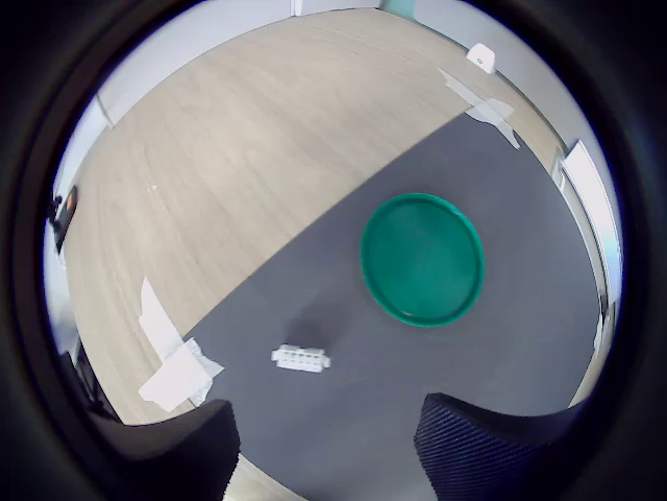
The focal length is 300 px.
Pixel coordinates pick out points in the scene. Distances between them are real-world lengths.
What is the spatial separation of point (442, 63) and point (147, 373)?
449mm

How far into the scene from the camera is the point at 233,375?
0.530 feet

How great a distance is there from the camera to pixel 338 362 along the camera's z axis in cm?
16.7

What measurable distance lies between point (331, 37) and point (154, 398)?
0.427 meters

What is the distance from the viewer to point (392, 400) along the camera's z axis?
0.162 m

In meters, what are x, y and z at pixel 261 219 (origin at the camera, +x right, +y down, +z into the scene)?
(-0.049, -0.025, 0.187)

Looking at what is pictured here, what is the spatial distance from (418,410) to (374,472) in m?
0.061

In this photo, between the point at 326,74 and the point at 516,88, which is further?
the point at 516,88

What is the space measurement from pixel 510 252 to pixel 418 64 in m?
0.230

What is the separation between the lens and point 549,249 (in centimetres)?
19.4

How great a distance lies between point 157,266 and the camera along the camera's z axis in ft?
0.575

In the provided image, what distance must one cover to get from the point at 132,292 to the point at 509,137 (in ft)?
1.251

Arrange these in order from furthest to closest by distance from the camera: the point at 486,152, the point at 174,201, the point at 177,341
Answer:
the point at 486,152 > the point at 174,201 > the point at 177,341

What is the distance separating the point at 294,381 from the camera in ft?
0.535

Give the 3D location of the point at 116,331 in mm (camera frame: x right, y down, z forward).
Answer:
(-188, 62, 158)

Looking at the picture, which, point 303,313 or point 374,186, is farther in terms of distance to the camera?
point 374,186

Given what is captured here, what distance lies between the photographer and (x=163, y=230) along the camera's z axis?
18.2 cm

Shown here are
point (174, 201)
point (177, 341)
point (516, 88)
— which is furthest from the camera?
point (516, 88)

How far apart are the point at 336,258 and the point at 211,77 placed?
0.252 meters

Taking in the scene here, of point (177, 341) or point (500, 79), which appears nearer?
point (177, 341)

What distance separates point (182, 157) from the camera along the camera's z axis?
0.197 meters

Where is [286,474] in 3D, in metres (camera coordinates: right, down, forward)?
(-0.036, 0.155, 0.142)

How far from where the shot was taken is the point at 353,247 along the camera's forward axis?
18.5 centimetres
